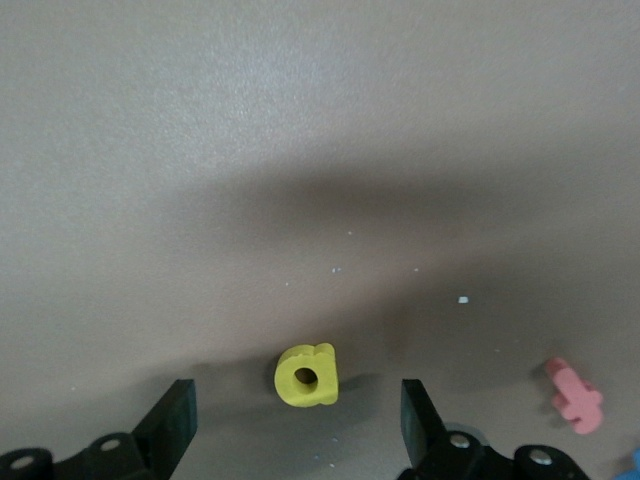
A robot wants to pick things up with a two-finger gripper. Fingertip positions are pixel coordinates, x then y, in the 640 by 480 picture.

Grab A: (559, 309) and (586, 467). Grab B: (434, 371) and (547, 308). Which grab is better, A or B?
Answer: A

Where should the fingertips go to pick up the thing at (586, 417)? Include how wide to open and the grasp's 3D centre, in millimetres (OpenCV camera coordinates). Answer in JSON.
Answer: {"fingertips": [[528, 406], [616, 378]], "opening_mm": 38, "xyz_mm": [107, 64, 165]}

